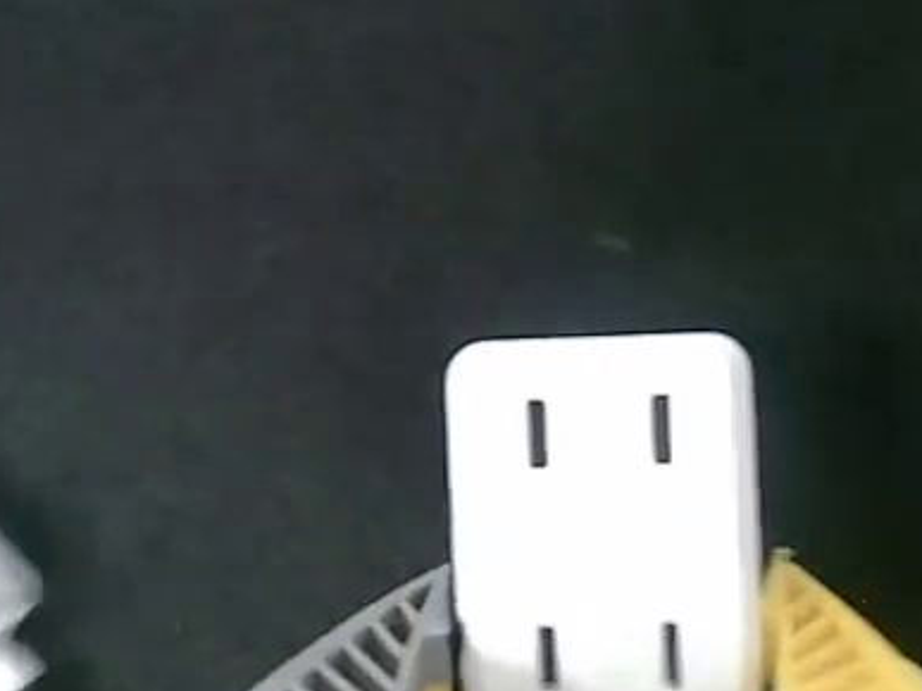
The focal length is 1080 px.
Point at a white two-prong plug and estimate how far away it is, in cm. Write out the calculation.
Position in the image: (601, 456)
Opposite edges: (460, 618), (755, 604)
Size in pixels = sqrt((755 - 460)^2 + (618 - 604)^2) = 295 px
Physical size: about 2.9 cm
Distance from the camera = focal length * physical size / size in pixels = 1080 * 2.9 / 295 = 10.6 cm
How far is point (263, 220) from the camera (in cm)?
14.9
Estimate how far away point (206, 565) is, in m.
0.152
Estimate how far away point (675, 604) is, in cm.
10.7
